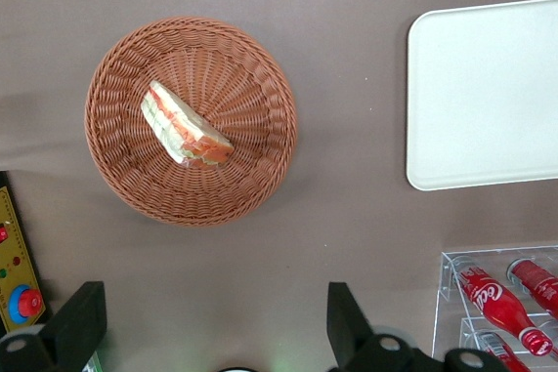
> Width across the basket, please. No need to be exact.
29 cm
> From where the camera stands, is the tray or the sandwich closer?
the sandwich
